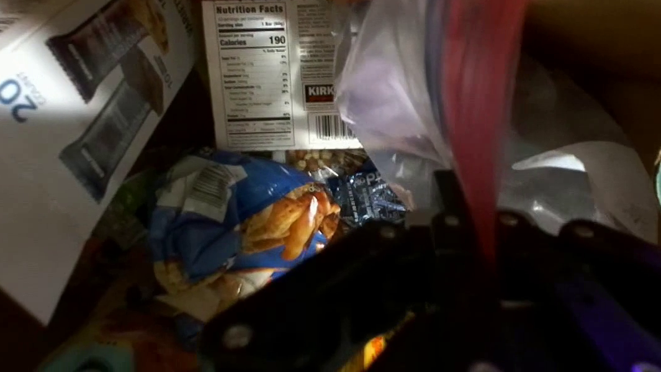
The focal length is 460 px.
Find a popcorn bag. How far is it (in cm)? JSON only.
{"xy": [245, 214], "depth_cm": 32.6}
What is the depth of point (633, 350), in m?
0.072
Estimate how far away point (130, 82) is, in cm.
27.0
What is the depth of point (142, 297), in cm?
35.1
